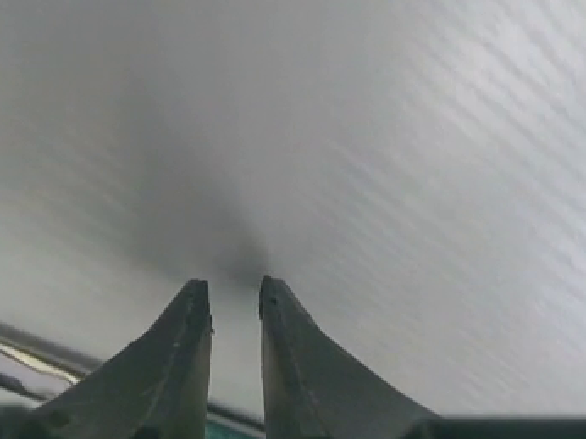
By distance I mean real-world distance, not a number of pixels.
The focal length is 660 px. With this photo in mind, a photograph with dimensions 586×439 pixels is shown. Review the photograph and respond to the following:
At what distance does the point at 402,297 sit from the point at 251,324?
3.6 cm

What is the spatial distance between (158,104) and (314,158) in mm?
33

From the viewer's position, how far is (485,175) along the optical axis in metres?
0.138

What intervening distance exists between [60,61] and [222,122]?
1.33 inches

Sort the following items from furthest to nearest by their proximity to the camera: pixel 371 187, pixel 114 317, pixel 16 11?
pixel 114 317 > pixel 371 187 > pixel 16 11

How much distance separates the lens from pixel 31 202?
14.2 centimetres

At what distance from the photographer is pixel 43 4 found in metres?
0.119

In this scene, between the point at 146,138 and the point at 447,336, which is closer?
the point at 146,138

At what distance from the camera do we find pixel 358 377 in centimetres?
9.1

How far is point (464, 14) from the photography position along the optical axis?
0.394ft

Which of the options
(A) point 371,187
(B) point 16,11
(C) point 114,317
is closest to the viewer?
(B) point 16,11

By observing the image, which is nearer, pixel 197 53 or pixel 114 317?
pixel 197 53

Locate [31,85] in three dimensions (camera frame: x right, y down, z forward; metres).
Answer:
(-0.052, -0.027, 0.128)

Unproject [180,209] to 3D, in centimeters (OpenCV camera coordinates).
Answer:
(-2.5, -0.2, 14.3)

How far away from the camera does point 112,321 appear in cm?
16.1

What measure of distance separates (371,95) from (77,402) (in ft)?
0.262

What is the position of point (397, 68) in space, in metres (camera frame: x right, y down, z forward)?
(0.019, -0.028, 0.126)

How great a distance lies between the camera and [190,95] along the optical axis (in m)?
0.129

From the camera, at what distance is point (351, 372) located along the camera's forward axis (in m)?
0.092

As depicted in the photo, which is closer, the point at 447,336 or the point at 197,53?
the point at 197,53

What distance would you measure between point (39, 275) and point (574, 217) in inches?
4.75

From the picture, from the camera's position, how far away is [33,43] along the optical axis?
123 millimetres

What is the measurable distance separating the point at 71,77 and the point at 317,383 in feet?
0.258
